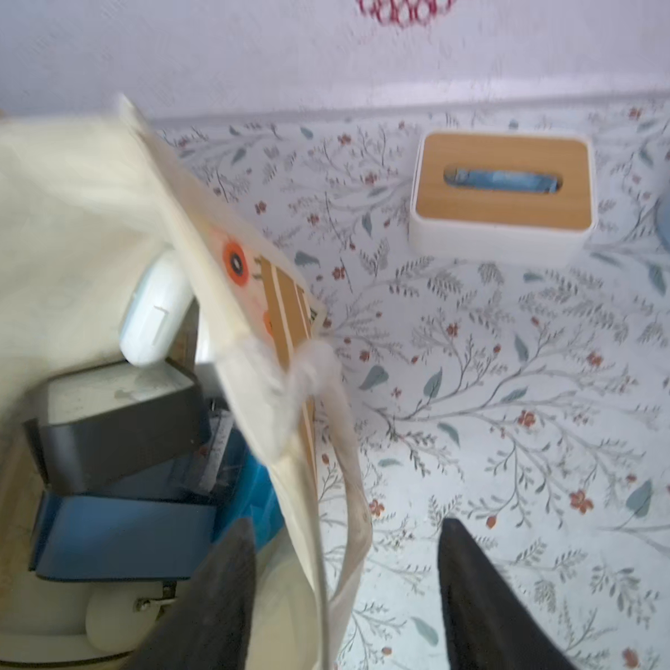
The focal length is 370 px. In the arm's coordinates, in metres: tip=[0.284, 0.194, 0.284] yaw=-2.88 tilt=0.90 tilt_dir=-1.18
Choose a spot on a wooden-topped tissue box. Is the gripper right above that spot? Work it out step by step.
Wooden-topped tissue box: pixel (502, 201)
Spot straight below the gripper: (395, 518)
Gap right in the picture ≈ 0.124 m
Gap up in the picture ≈ 0.275 m
Picture right, in the arm's axes = (cos(yaw), sin(yaw)) = (cos(-2.88), sin(-2.88)) = (-0.966, -0.259)
Picture up, in the arm's axes = (-sin(yaw), cos(yaw)) = (0.259, -0.966)
Move = gap right · picture right + gap up · picture up = 0.124 · (-0.966, -0.259) + 0.275 · (0.259, -0.966) = (-0.049, -0.298) m
New position = tip + move = (0.284, 0.194) + (-0.049, -0.298) = (0.235, -0.104) m
Length of the move = √((-0.049)² + (-0.298)²) = 0.302 m
Lined up (within 0.02 m)? 0.302 ≥ 0.02, so no
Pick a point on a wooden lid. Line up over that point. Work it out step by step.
Wooden lid: pixel (561, 210)
Spot straight below the gripper: (395, 518)
Gap right in the picture ≈ 0.178 m
Gap up in the picture ≈ 0.259 m
Picture right, in the arm's axes = (cos(yaw), sin(yaw)) = (cos(-2.88), sin(-2.88)) = (-0.966, -0.259)
Picture up, in the arm's axes = (-sin(yaw), cos(yaw)) = (0.259, -0.966)
Move = gap right · picture right + gap up · picture up = 0.178 · (-0.966, -0.259) + 0.259 · (0.259, -0.966) = (-0.105, -0.296) m
New position = tip + move = (0.284, 0.194) + (-0.105, -0.296) = (0.179, -0.102) m
Length of the move = √((-0.105)² + (-0.296)²) = 0.314 m
Lined up before the move (within 0.02 m)? 0.314 ≥ 0.02, so no
